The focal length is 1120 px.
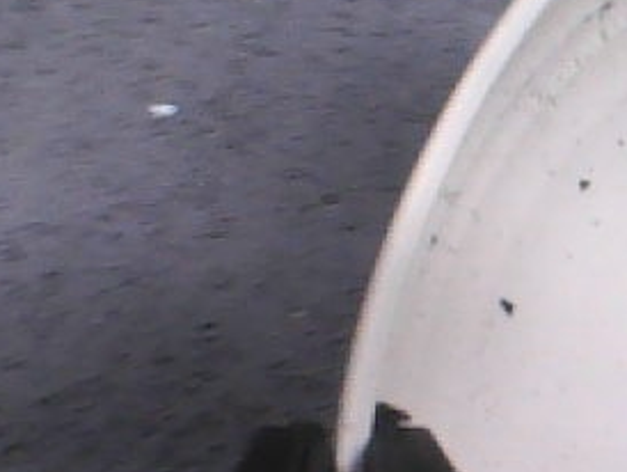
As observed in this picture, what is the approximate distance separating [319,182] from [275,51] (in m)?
0.040

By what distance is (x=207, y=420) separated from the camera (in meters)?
0.263

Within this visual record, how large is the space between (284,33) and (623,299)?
0.167 meters

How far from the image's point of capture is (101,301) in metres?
0.266

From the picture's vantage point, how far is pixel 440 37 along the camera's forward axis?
0.326 m

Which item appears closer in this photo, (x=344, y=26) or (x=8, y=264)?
(x=8, y=264)

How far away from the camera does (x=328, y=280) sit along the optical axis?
11.26 inches

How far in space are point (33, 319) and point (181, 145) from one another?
0.059 m

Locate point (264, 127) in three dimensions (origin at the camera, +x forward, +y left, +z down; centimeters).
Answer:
(29.7, 1.3, -2.9)

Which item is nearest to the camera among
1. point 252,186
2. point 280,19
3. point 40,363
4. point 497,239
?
point 497,239

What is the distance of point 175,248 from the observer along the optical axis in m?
0.277

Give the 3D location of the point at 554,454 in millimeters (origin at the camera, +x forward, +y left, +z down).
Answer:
(158, -34, 31)

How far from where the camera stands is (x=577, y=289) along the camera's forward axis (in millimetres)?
162

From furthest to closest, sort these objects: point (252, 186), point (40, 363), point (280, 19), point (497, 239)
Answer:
point (280, 19)
point (252, 186)
point (40, 363)
point (497, 239)

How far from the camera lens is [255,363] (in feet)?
0.891

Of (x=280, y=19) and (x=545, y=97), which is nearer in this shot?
(x=545, y=97)

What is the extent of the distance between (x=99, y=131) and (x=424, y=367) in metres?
0.159

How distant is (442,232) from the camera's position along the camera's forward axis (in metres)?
0.148

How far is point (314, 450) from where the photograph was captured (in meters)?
0.113

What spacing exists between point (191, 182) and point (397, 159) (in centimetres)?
5.8

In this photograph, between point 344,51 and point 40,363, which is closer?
point 40,363

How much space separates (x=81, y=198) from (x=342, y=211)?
0.220 feet

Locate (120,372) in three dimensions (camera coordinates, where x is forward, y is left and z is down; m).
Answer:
(0.261, 0.045, 0.032)
